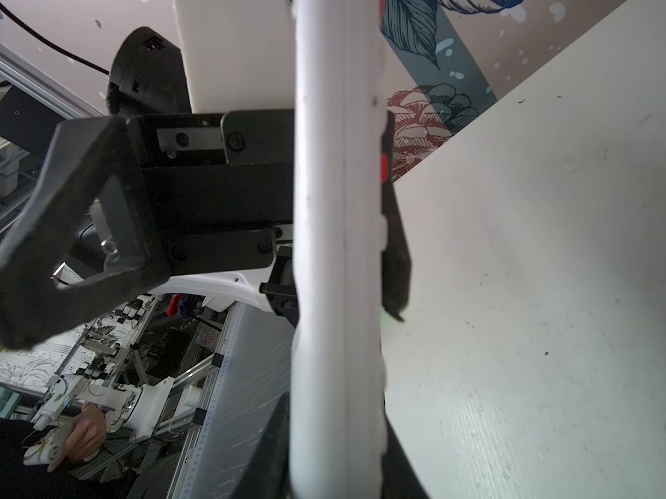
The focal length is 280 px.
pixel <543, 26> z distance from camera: 43 cm
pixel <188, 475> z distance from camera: 57 cm
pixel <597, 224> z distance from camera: 25 cm
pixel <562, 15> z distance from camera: 42 cm
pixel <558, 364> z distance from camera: 23 cm
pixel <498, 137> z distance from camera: 40 cm
